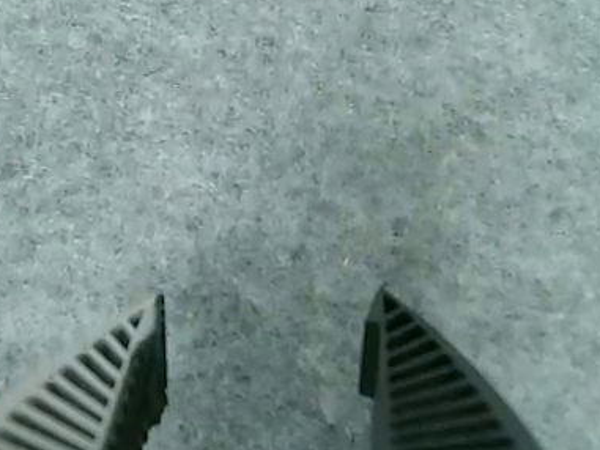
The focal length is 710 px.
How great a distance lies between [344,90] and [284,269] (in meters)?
0.051

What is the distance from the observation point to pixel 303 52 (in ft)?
0.631

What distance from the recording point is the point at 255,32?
0.627 feet

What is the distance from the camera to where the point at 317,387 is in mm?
174

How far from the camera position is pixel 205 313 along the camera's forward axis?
0.573 feet

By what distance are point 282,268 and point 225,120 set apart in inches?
1.63

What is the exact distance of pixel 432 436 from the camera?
3.76 inches

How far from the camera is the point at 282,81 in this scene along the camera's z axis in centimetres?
19.0

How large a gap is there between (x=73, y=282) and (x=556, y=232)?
122 millimetres

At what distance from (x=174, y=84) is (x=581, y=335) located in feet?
0.390

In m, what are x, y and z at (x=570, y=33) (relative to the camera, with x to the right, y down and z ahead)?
(0.074, -0.053, 0.206)

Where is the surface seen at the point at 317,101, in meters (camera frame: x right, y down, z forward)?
(0.005, -0.033, 0.190)

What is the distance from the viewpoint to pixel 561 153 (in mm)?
198

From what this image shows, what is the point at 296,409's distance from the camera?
17.2 centimetres

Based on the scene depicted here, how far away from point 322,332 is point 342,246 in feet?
0.073

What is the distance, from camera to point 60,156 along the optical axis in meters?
0.175

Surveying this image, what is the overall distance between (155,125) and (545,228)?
103 millimetres

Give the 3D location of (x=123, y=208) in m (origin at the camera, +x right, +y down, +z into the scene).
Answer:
(-0.044, -0.004, 0.177)
